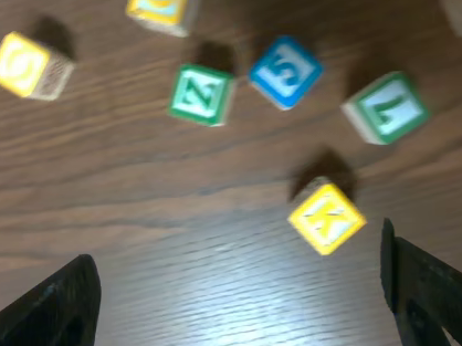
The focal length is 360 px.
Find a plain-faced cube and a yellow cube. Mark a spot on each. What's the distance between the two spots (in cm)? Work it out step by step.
Plain-faced cube: at (30, 70), depth ~ 21.3 cm
Yellow cube: at (327, 220), depth ~ 20.0 cm
Offset across the image ~ 19.5 cm
Depth offset = 21.3 - 20.0 = 1.3 cm
Distance = sqrt(offset across the image**2 + depth offset**2) = sqrt(19.5**2 + 1.3**2) = 19.5 cm
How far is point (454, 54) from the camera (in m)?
0.217
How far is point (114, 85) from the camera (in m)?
0.240
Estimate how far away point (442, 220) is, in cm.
22.3
